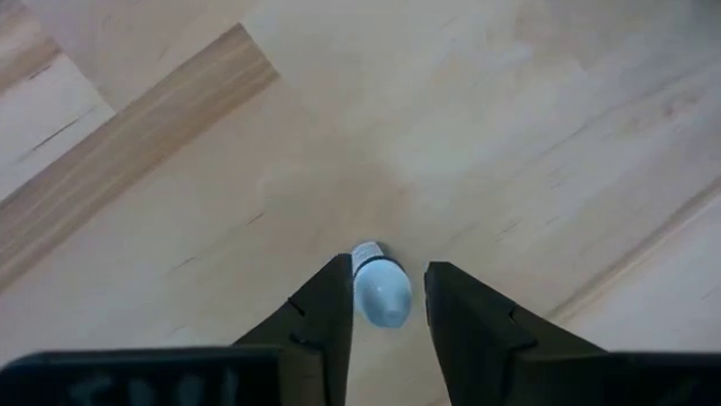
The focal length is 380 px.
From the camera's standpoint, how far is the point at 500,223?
5.86 inches

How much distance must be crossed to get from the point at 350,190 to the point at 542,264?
0.086 m

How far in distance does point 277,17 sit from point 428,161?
73 millimetres

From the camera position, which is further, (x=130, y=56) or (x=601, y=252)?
(x=601, y=252)

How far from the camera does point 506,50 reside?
0.139 metres

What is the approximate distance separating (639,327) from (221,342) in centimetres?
17.8

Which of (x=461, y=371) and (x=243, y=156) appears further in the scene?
(x=243, y=156)

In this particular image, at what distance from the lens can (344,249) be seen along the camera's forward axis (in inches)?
5.63

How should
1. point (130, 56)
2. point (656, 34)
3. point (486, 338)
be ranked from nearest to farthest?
point (486, 338)
point (130, 56)
point (656, 34)

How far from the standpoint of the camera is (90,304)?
135mm

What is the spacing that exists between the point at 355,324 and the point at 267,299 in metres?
0.036

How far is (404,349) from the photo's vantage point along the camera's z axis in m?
0.152

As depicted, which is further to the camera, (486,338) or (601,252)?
(601,252)

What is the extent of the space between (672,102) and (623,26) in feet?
0.124

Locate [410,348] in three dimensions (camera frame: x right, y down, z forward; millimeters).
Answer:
(20, 60, 153)

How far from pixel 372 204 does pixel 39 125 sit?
0.116 meters

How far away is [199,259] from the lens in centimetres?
13.7

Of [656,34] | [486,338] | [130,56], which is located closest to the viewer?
[486,338]

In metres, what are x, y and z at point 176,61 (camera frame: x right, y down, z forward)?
(-0.062, -0.048, 0.126)

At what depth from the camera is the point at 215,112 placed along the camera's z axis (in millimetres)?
130

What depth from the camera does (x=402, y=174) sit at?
14.1 centimetres

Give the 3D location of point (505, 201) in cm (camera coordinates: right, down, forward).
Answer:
(5.7, 0.0, 14.8)

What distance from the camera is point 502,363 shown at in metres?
0.062
